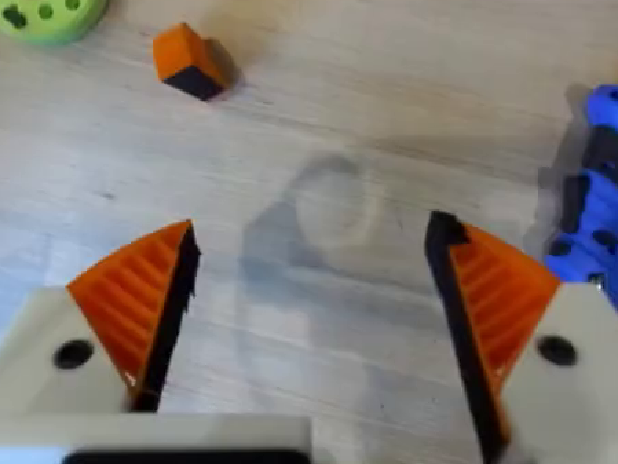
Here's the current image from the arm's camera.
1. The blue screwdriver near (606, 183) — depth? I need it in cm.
Maybe 29.8 cm.
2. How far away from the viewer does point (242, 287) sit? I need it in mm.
Estimated at 351 mm.
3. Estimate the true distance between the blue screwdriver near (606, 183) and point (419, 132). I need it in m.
I get 0.114 m.
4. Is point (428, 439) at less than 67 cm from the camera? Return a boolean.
True
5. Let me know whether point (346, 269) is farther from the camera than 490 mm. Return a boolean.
False
